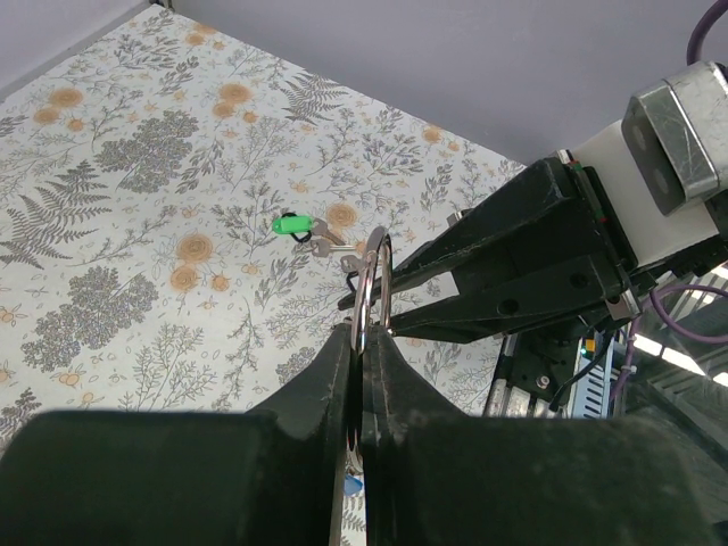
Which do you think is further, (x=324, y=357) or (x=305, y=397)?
(x=324, y=357)

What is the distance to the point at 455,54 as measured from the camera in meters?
0.655

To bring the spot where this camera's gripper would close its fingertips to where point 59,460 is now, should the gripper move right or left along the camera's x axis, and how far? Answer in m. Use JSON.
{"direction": "left", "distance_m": 0.018}

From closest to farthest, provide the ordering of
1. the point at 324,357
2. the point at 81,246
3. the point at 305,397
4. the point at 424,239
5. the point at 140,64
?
the point at 305,397 → the point at 324,357 → the point at 81,246 → the point at 424,239 → the point at 140,64

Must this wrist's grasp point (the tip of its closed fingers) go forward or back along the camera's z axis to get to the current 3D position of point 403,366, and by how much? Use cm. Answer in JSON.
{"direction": "back", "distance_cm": 4.6}

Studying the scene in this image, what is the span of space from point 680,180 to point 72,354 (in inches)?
19.16

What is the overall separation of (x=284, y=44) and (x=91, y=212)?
0.438 metres

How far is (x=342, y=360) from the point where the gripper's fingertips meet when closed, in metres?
0.042

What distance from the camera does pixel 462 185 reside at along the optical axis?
0.640 meters

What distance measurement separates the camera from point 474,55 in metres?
0.647

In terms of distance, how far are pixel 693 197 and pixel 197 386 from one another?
0.415m

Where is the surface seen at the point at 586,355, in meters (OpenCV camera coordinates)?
(0.269, 0.094, 0.539)

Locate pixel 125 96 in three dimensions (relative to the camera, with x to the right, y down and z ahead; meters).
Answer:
(-0.334, -0.254, 0.607)

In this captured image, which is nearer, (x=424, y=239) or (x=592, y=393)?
(x=592, y=393)

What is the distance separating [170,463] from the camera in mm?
31

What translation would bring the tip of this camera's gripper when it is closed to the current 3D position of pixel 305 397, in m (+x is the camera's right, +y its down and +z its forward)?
(-0.008, 0.004, -0.066)

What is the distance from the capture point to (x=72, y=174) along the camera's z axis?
0.525 m

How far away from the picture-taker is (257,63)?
2.289ft

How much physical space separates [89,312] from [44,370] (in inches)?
2.59

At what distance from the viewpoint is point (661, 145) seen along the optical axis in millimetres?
148

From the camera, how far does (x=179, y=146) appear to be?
579 millimetres

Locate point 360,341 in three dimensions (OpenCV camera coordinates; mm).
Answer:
(-2, 18, 124)

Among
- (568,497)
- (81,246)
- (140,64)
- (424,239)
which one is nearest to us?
(568,497)

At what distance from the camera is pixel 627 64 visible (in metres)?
0.580

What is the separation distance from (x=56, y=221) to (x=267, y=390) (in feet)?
1.014

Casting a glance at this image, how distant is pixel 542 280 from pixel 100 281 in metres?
0.449
